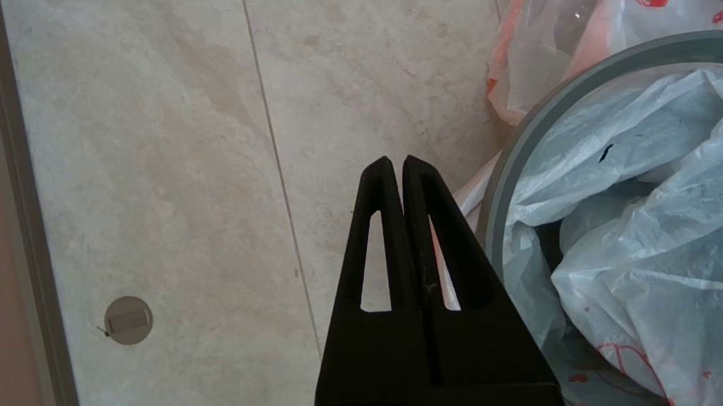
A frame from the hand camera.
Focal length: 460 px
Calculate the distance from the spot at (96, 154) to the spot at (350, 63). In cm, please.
34.8 cm

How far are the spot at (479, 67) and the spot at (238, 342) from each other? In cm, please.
45.4 cm

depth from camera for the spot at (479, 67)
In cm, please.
56.2 cm

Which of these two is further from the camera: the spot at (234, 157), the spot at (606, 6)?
the spot at (234, 157)

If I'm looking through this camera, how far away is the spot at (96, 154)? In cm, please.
59.0 cm

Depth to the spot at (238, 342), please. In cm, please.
57.5 cm

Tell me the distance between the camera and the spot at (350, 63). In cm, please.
57.5 cm

